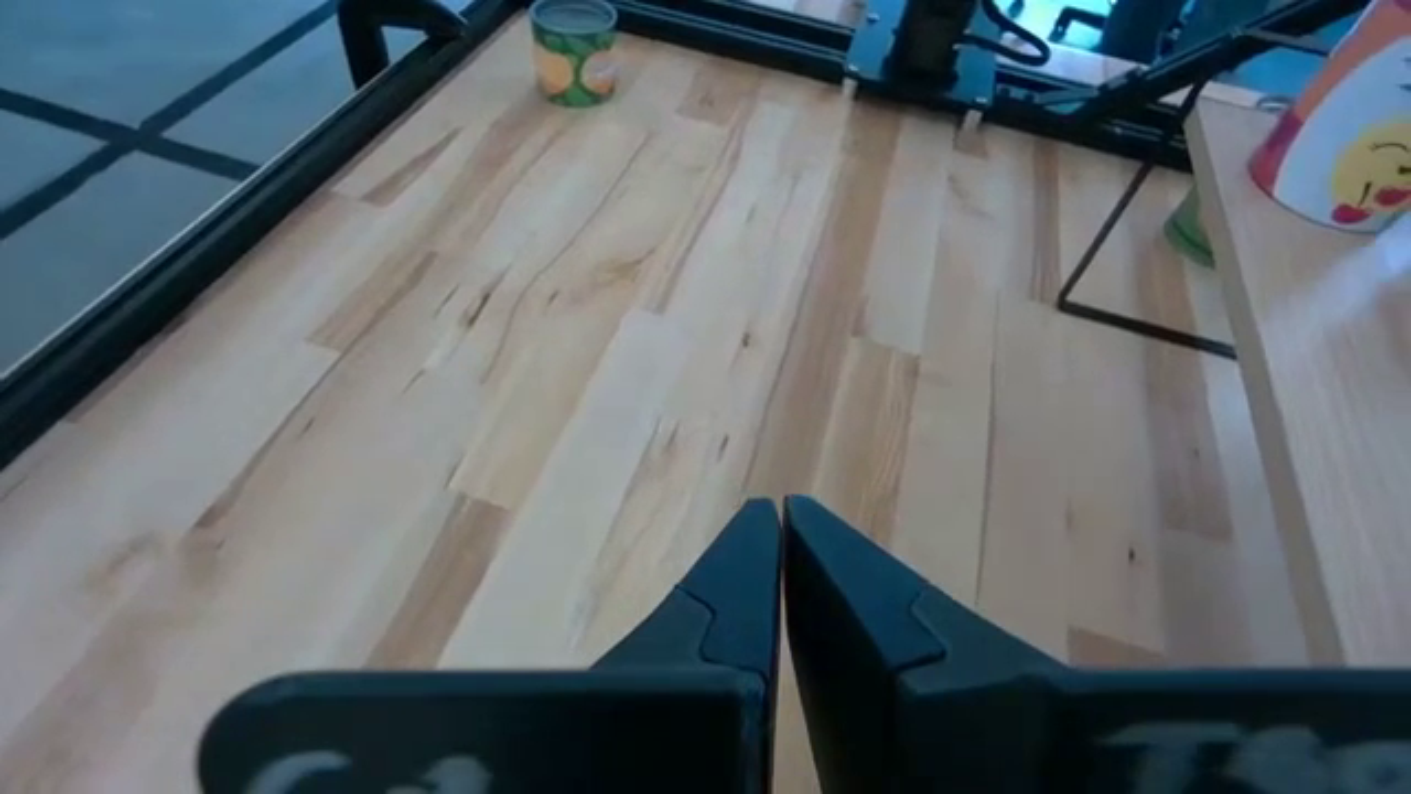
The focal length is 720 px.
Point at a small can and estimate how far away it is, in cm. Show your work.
Location: (576, 36)
Opposite edges: (534, 54), (611, 54)
Apparent size = 611 - 534 = 77 px
Physical size: about 5.8 cm
Depth = focal length * physical size / apparent size = 720 * 5.8 / 77 = 54.2 cm
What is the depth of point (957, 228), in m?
0.515
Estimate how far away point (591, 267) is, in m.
0.452
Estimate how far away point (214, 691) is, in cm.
28.1
